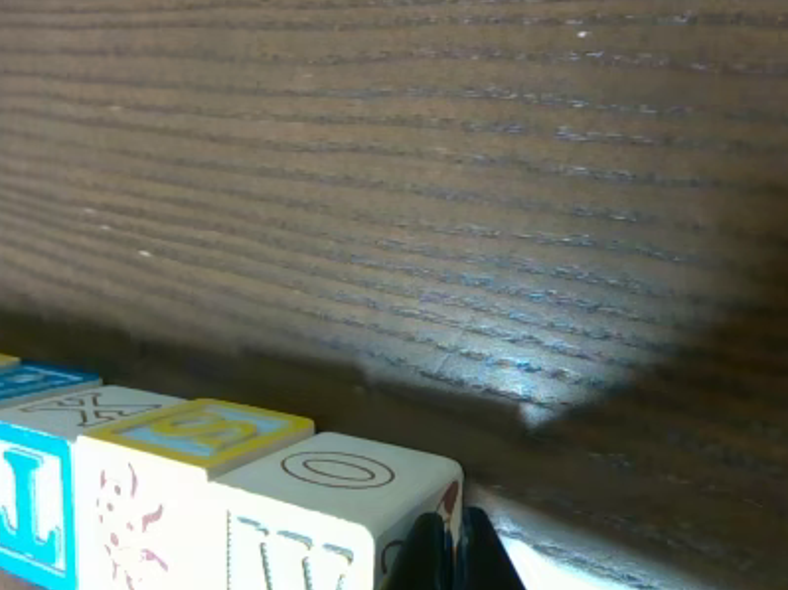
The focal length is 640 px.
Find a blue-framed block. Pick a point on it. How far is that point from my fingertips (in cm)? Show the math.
Where the fingertips would meet: pixel (438, 566), depth ≈ 9.5 cm
Blue-framed block: pixel (22, 454), depth ≈ 11.2 cm
Forward = object depth − fingertip depth = 11.2 − 9.5 = 1.7 cm
Right of the fingertips ≈ -7.3 cm
Down from the fingertips ≈ -1.3 cm
Straight-line distance = √(forward² + right² + down²) = √(1.7² + (-7.3)² + (-1.3)²) = 7.6 cm
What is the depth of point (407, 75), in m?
0.106
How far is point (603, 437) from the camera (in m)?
0.099
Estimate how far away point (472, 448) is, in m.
0.109
